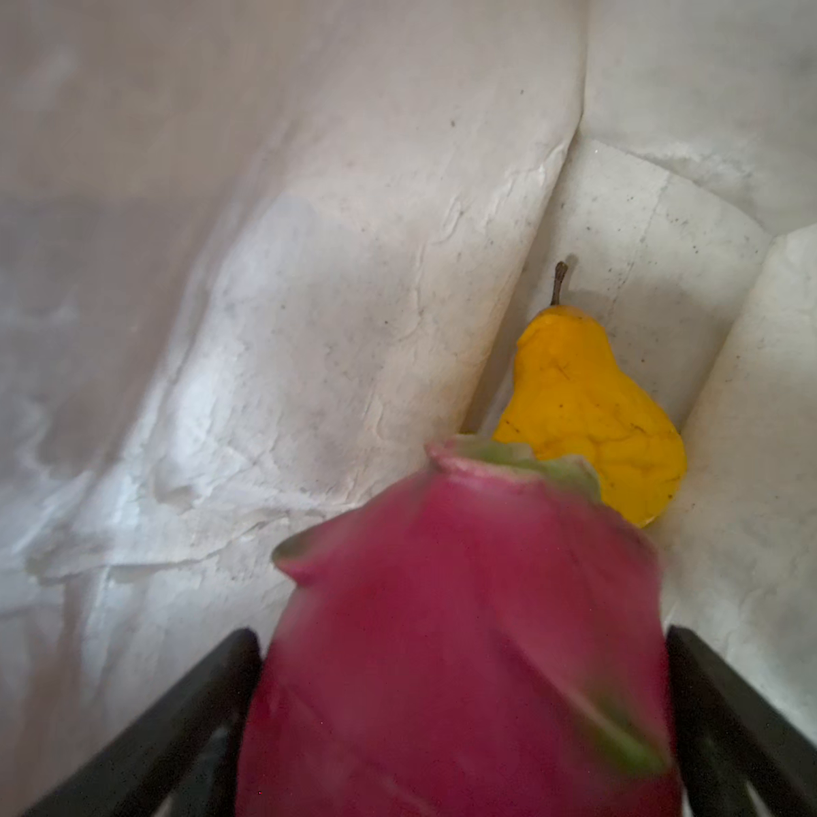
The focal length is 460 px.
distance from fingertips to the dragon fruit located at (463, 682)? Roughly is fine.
29mm.
